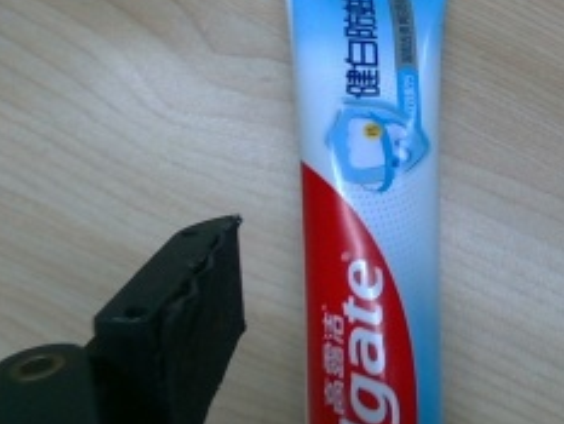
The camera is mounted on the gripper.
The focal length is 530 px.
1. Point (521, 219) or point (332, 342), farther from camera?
point (521, 219)
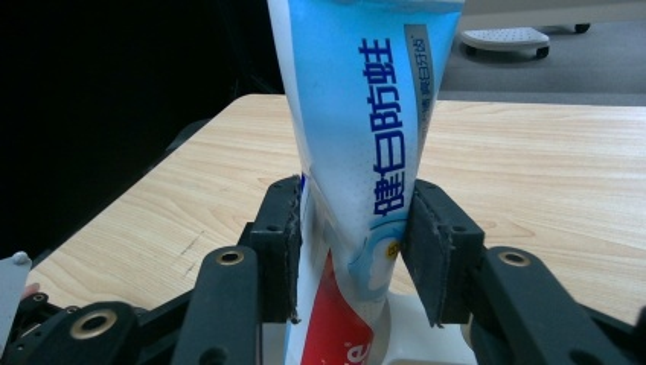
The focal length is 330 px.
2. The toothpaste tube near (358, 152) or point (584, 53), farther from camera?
point (584, 53)
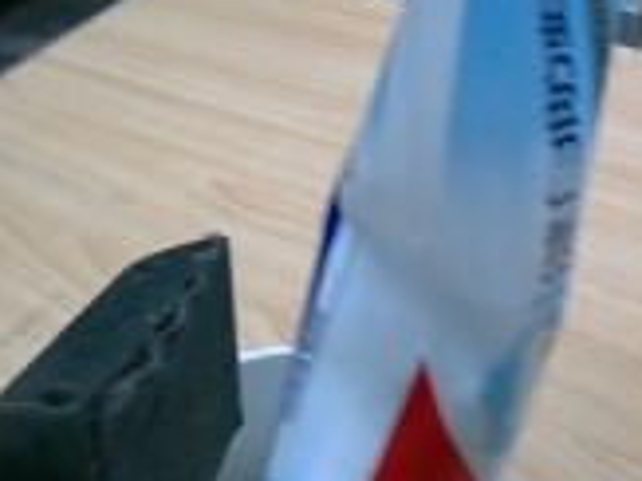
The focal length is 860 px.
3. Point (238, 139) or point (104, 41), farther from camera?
point (104, 41)
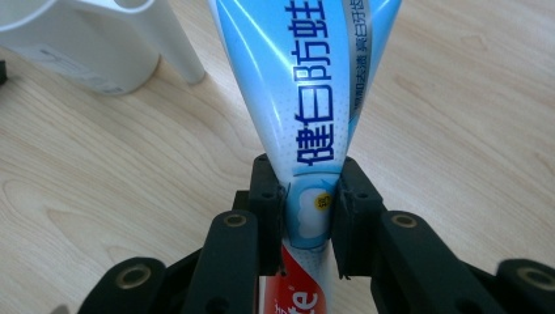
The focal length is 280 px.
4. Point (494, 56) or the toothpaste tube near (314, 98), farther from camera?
point (494, 56)
